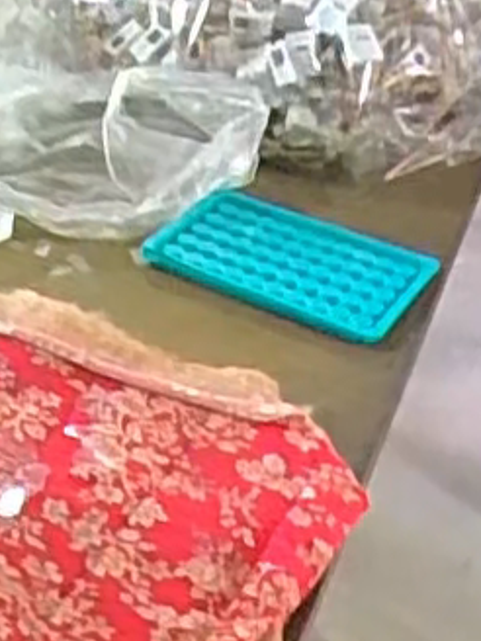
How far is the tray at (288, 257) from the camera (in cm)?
60.6
